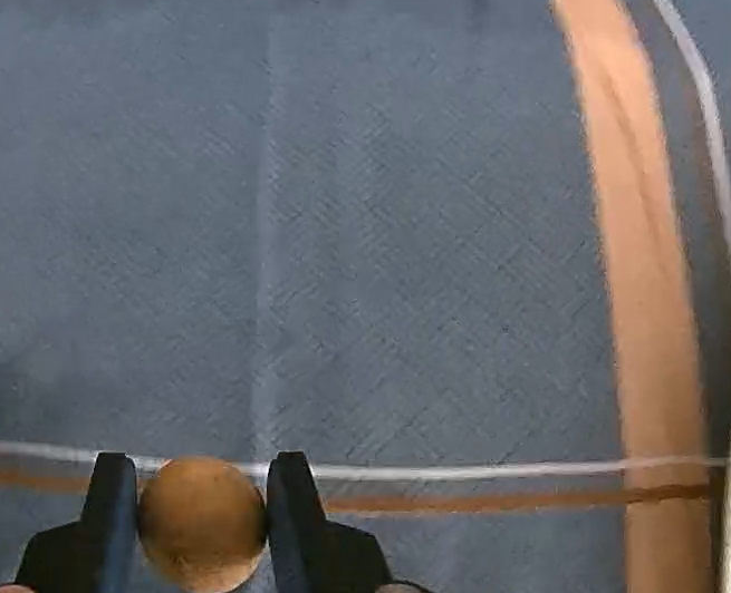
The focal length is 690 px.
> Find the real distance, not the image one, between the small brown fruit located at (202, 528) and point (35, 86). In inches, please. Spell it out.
six inches
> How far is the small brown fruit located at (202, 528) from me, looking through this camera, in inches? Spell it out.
five inches
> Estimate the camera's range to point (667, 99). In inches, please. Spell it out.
seven inches
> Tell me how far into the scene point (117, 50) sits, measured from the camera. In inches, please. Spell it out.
eight inches
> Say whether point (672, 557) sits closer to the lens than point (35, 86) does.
yes
